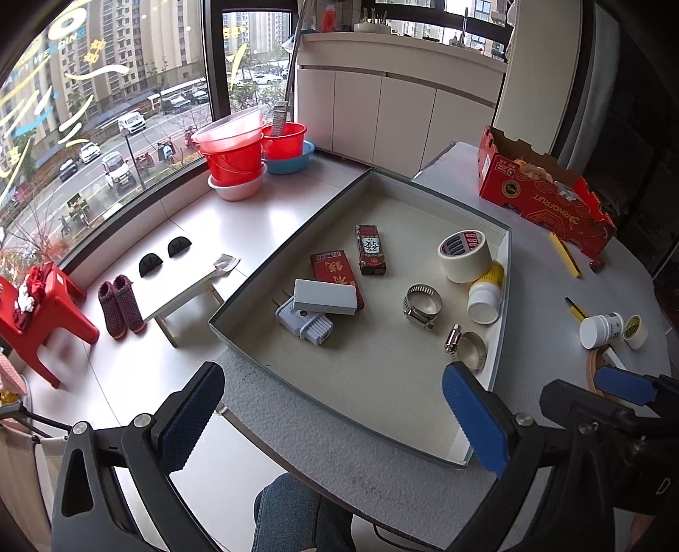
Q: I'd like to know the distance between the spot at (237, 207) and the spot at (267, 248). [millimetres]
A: 374 mm
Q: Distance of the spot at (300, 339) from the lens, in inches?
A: 8.2 in
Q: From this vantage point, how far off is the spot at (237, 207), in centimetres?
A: 122.3 cm
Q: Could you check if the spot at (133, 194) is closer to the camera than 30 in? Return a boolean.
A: False
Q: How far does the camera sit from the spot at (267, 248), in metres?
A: 1.048 m
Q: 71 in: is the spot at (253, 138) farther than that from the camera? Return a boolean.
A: False
